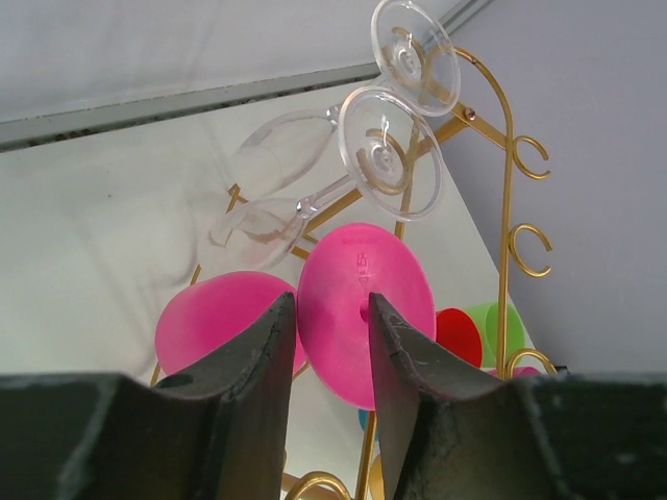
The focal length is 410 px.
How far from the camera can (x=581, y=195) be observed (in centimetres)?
70.7

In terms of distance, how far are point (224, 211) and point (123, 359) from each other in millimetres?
203

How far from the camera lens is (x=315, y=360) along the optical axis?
0.147m

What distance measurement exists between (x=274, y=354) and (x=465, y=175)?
821 mm

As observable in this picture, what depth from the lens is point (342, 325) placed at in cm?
15.3

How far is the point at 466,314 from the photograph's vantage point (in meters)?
0.468

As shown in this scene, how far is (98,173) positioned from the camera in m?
0.435

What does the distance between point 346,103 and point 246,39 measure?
1.201 ft

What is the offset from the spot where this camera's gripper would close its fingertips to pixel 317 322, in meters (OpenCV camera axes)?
(-0.005, 0.008, 0.000)

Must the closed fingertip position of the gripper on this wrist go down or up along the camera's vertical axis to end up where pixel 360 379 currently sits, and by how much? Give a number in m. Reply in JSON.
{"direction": "down", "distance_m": 0.030}

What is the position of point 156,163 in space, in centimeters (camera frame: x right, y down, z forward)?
(-21.1, -10.3, 47.5)

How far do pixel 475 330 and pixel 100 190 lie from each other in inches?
17.57

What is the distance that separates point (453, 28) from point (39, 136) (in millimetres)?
675

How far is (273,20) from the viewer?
474 millimetres

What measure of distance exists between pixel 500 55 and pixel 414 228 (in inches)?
13.42

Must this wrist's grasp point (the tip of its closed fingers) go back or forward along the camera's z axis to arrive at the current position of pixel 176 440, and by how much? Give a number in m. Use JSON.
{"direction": "back", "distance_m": 0.105}

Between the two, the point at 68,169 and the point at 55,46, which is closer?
the point at 55,46

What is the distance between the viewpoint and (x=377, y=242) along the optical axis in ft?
0.565

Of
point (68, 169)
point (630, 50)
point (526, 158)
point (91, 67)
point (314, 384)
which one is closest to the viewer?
point (91, 67)

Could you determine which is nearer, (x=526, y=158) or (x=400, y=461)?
(x=400, y=461)

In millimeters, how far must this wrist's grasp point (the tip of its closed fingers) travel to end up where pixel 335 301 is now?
5

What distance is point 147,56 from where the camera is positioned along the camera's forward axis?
420mm

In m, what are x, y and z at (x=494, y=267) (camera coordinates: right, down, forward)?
(0.318, 0.033, 0.814)

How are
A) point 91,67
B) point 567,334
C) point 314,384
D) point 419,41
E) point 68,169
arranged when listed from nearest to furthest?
point 419,41 < point 91,67 < point 68,169 < point 314,384 < point 567,334

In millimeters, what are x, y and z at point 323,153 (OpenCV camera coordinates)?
(-20, -150, 628)

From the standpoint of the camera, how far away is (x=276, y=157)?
1.890ft

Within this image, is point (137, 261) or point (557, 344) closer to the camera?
point (137, 261)
